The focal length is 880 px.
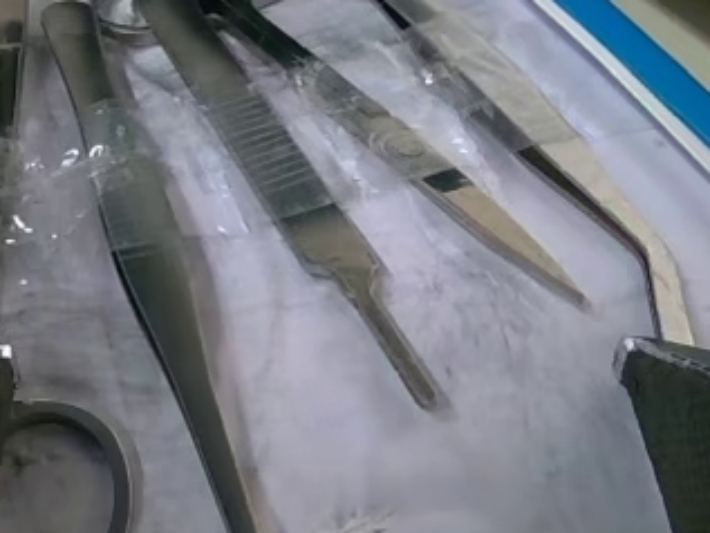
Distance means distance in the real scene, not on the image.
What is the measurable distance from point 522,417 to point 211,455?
36 millimetres

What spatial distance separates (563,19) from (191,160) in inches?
2.85

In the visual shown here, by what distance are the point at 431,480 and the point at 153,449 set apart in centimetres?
3.2

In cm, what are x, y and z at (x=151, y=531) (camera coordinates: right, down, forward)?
(-2.2, 2.8, 9.1)

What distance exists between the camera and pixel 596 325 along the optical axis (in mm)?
113

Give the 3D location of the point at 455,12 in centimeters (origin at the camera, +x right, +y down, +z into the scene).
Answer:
(1.7, -4.5, 16.2)

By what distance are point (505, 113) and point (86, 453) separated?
0.270 ft

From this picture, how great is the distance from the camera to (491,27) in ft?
0.533

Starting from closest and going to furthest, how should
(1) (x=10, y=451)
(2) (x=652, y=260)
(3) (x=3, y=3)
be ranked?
(1) (x=10, y=451)
(2) (x=652, y=260)
(3) (x=3, y=3)

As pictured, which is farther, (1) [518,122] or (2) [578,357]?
(1) [518,122]

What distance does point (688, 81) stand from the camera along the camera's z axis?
148 millimetres

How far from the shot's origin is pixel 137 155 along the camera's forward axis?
13.0cm

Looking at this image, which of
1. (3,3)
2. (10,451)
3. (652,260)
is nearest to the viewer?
(10,451)

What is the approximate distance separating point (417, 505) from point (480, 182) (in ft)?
0.171

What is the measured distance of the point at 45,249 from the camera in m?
0.116

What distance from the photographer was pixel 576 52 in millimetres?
154

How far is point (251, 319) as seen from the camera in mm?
111

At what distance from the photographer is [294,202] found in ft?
0.411

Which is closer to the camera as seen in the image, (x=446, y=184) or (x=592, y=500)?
(x=592, y=500)

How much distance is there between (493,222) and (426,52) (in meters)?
0.041

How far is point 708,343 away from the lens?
11.2 cm

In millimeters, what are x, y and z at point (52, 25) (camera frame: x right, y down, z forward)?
(-54, -43, 154)
